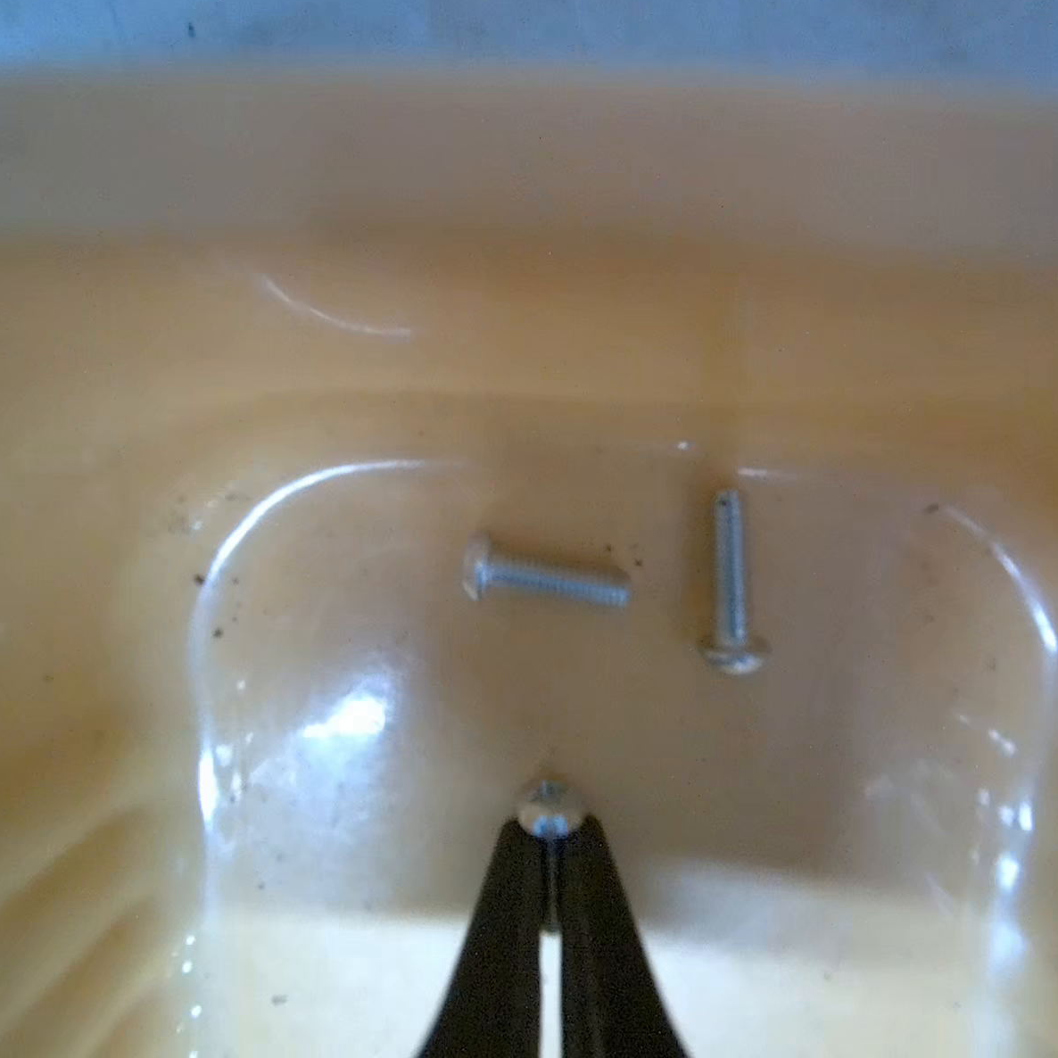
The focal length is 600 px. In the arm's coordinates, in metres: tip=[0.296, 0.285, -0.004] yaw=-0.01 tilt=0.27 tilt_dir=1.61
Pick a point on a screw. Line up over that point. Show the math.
Screw: at (489, 569)
Going straight down, the gripper lands at: (523, 849)
Error right in the image ≈ -0.005 m
Error up in the image ≈ 0.044 m
Image right, in the arm's axes = (cos(yaw), sin(yaw)) = (cos(-0.01), sin(-0.01)) = (1.000, -0.010)
Image up, in the arm's axes = (-sin(yaw), cos(yaw)) = (0.010, 1.000)
Move = error right × image right + error up × image up = -0.005 × (1.000, -0.010) + 0.044 × (0.010, 1.000) = (-0.005, 0.044) m
Goal = tip + move = (0.296, 0.285) + (-0.005, 0.044) = (0.291, 0.329) m
Distance to move = √((-0.005)² + 0.044²) = 0.044 m
Lined up to begin with (within 0.02 m)? 0.044 ≥ 0.02, so no
